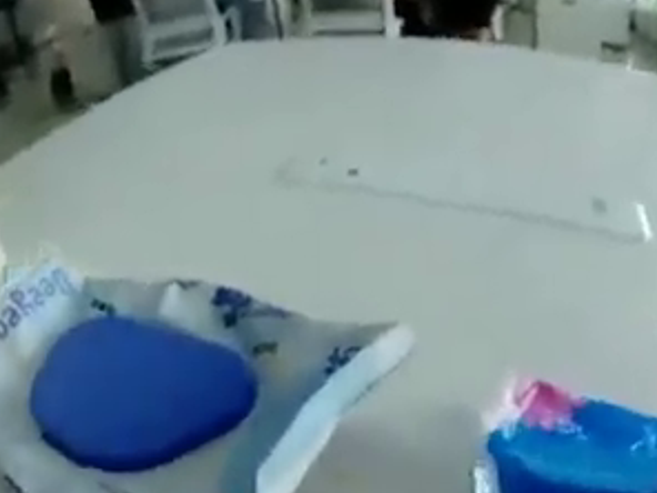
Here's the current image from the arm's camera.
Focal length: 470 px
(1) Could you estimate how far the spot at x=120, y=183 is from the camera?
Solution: 42.0 centimeters.
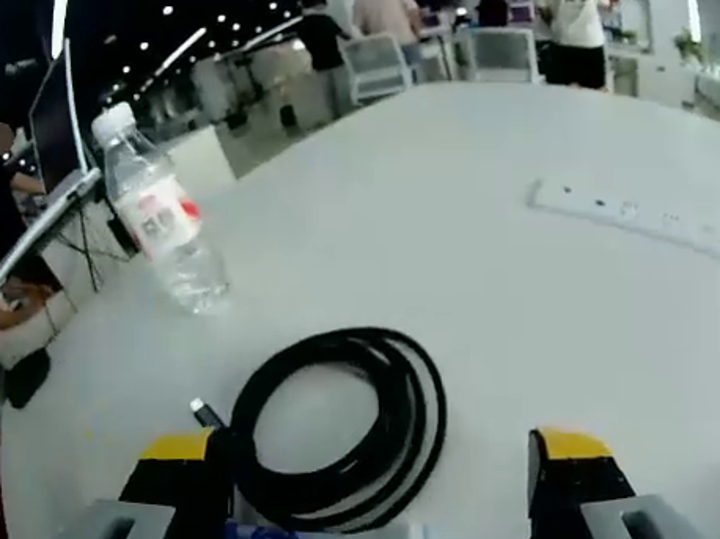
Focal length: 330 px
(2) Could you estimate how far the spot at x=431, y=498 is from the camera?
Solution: 10.9 centimeters.
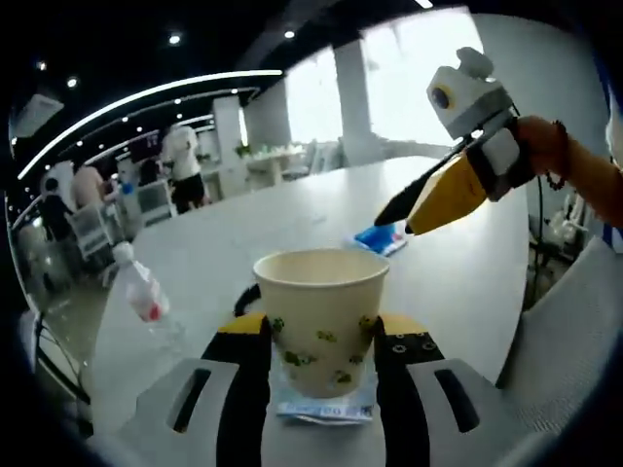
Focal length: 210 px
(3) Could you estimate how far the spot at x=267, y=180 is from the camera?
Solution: 438.3 centimeters.
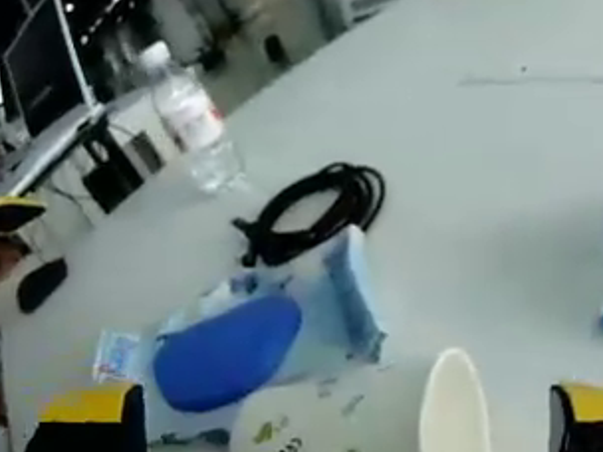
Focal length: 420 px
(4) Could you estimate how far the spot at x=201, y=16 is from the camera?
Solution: 482.7 centimeters.
